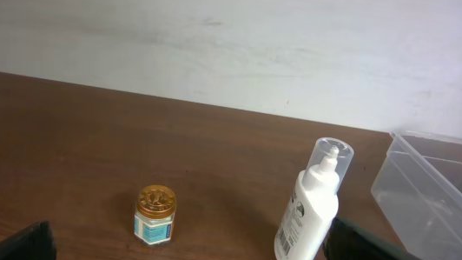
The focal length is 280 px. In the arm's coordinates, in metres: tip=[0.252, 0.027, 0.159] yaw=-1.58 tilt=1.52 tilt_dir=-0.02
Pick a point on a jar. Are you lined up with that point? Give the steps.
Jar: pixel (156, 203)
Going straight down, the gripper lands: below the picture
Error right in the picture ≈ -0.019 m
Error up in the picture ≈ 0.141 m
Picture right, in the arm's axes = (cos(yaw), sin(yaw)) = (cos(-1.58), sin(-1.58)) = (-0.009, -1.000)
Picture up, in the arm's axes = (-sin(yaw), cos(yaw)) = (1.000, -0.009)
Move = error right × picture right + error up × picture up = -0.019 × (-0.009, -1.000) + 0.141 × (1.000, -0.009) = (0.141, 0.018) m
New position = tip + move = (0.252, 0.027) + (0.141, 0.018) = (0.393, 0.045) m
Length of the move = √(0.141² + 0.018²) = 0.142 m
Lined up (within 0.02 m)? 0.142 ≥ 0.02, so no
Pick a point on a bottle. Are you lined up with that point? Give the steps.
Bottle: pixel (311, 211)
Going straight down, the gripper lands: below the picture
Error right in the picture ≈ 0.109 m
Error up in the picture ≈ 0.104 m
Picture right, in the arm's axes = (cos(yaw), sin(yaw)) = (cos(-1.58), sin(-1.58)) = (-0.009, -1.000)
Picture up, in the arm's axes = (-sin(yaw), cos(yaw)) = (1.000, -0.009)
Move = error right × picture right + error up × picture up = 0.109 × (-0.009, -1.000) + 0.104 × (1.000, -0.009) = (0.103, -0.110) m
New position = tip + move = (0.252, 0.027) + (0.103, -0.110) = (0.355, -0.083) m
Length of the move = √(0.103² + (-0.110)²) = 0.151 m
Lined up (within 0.02 m)? 0.151 ≥ 0.02, so no
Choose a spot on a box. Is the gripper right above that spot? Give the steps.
Box: pixel (421, 187)
Going straight down, the gripper lands: below the picture
Error right in the picture ≈ 0.279 m
Error up in the picture ≈ 0.185 m
Picture right, in the arm's axes = (cos(yaw), sin(yaw)) = (cos(-1.58), sin(-1.58)) = (-0.009, -1.000)
Picture up, in the arm's axes = (-sin(yaw), cos(yaw)) = (1.000, -0.009)
Move = error right × picture right + error up × picture up = 0.279 × (-0.009, -1.000) + 0.185 × (1.000, -0.009) = (0.182, -0.281) m
New position = tip + move = (0.252, 0.027) + (0.182, -0.281) = (0.434, -0.254) m
Length of the move = √(0.182² + (-0.281)²) = 0.335 m
Lined up (within 0.02 m)? 0.335 ≥ 0.02, so no
